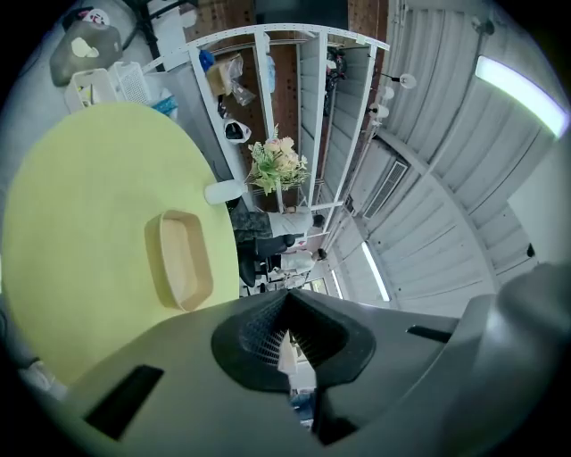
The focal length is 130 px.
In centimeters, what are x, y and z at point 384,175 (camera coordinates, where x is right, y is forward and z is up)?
(160.3, 184.3, 82.2)

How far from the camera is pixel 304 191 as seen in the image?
2170 mm

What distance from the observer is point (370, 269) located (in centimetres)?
313.2

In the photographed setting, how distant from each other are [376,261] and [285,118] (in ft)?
9.534

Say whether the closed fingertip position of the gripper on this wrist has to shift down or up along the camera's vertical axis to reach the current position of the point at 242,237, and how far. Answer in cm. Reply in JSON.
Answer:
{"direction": "down", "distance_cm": 9.4}

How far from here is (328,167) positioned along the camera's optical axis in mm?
2100

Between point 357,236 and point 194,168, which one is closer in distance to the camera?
point 194,168

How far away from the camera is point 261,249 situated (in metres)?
1.912

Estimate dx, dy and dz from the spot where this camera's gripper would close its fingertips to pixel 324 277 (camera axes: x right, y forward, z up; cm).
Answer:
(144.4, 480.1, -192.9)

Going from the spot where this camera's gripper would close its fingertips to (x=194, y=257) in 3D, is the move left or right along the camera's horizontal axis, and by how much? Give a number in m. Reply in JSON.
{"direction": "left", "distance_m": 0.213}

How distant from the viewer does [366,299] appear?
11.221 ft

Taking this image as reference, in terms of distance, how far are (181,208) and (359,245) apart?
4.013 meters

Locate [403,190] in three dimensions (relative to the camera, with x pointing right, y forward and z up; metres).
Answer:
(1.952, 1.799, 0.587)

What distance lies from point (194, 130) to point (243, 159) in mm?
784

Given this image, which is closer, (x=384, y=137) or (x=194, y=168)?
(x=194, y=168)

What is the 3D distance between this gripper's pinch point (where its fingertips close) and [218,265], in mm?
360

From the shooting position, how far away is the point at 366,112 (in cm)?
107.6

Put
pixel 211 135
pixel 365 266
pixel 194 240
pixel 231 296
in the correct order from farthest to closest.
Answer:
pixel 365 266
pixel 211 135
pixel 231 296
pixel 194 240

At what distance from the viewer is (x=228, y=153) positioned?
1.139m

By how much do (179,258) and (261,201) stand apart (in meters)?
2.501

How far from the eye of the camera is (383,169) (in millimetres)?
1776

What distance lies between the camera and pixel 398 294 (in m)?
2.172

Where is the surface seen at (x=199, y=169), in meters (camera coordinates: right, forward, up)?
(-0.271, 0.361, 0.177)

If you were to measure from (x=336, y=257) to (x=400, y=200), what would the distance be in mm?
3391

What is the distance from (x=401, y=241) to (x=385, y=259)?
654 mm

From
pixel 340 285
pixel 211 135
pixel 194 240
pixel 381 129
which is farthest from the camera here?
pixel 340 285

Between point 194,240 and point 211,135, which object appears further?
point 211,135
